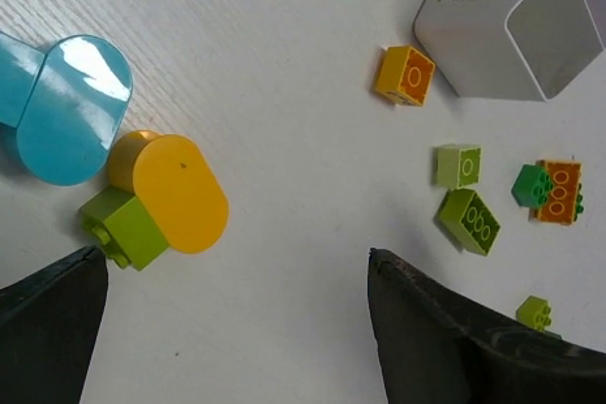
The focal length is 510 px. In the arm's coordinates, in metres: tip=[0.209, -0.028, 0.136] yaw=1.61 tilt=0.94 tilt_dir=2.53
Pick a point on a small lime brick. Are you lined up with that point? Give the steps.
Small lime brick: pixel (114, 215)
Where the gripper would land if lowered straight down: (77, 198)
Offset right in the image ≈ 0.005 m
Offset up in the image ≈ -0.004 m
Image right, in the arm's axes = (cos(yaw), sin(yaw)) = (cos(1.61), sin(1.61)) = (-0.039, 0.999)
Image up, in the arm's axes = (-sin(yaw), cos(yaw)) = (-0.999, -0.039)
Move = offset right × image right + offset up × image up = 0.005 × (-0.039, 0.999) + (-0.004) × (-0.999, -0.039) = (0.004, 0.005) m
Target = tip + move = (0.209, -0.028) + (0.004, 0.005) = (0.213, -0.023) m
Distance to move = √(0.004² + 0.005²) = 0.006 m
Lined up (within 0.02 m)? 0.006 < 0.02, so yes
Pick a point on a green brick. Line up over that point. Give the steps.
Green brick: pixel (467, 216)
Where the gripper would land if lowered straight down: (77, 198)
Offset right in the image ≈ 0.308 m
Offset up in the image ≈ -0.047 m
Image right, in the arm's axes = (cos(yaw), sin(yaw)) = (cos(1.61), sin(1.61)) = (-0.039, 0.999)
Image up, in the arm's axes = (-sin(yaw), cos(yaw)) = (-0.999, -0.039)
Move = offset right × image right + offset up × image up = 0.308 × (-0.039, 0.999) + (-0.047) × (-0.999, -0.039) = (0.035, 0.310) m
Target = tip + move = (0.209, -0.028) + (0.035, 0.310) = (0.244, 0.282) m
Distance to move = √(0.035² + 0.310²) = 0.312 m
Lined up to begin with (within 0.02 m)? 0.312 ≥ 0.02, so no
